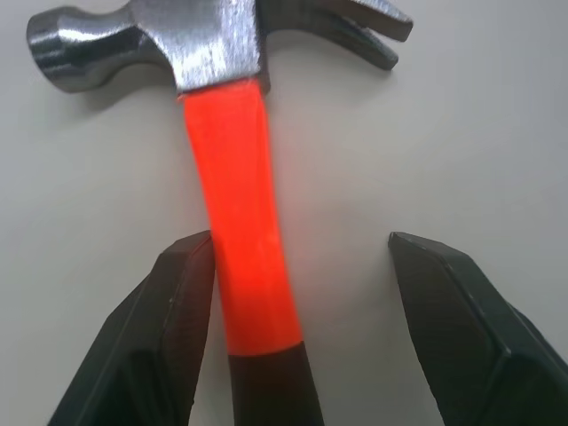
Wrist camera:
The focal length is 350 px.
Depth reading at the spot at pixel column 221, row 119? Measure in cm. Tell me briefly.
8.8 centimeters.

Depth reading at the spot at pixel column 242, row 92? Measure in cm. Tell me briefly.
8.8 centimeters.

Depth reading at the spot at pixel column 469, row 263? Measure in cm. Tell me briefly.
7.6 centimeters.

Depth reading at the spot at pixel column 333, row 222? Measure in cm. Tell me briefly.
10.1 centimeters.

